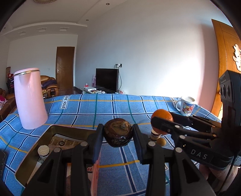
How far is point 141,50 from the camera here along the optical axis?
4.328 feet

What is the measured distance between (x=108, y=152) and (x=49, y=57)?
436.6 cm

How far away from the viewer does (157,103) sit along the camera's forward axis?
0.476m

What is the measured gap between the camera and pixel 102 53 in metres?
2.081

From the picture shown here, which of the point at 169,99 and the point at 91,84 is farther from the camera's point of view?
the point at 91,84

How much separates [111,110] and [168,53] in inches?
47.82

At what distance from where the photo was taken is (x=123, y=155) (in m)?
0.197

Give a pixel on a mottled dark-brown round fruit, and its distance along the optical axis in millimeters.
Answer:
(118, 134), 101 millimeters

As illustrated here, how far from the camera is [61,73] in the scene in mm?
3447

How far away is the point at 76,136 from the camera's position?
0.223m

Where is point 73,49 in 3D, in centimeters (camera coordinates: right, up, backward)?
(-210.2, 253.3, -340.0)

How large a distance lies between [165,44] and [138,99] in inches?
45.08

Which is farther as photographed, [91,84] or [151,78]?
[91,84]

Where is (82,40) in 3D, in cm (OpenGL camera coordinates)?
(-145.2, 257.9, -291.2)

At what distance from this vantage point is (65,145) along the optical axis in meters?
0.199

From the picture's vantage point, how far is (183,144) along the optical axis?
7.0cm

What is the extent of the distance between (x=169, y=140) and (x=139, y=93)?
1353 mm

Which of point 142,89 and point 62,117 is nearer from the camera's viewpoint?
point 62,117
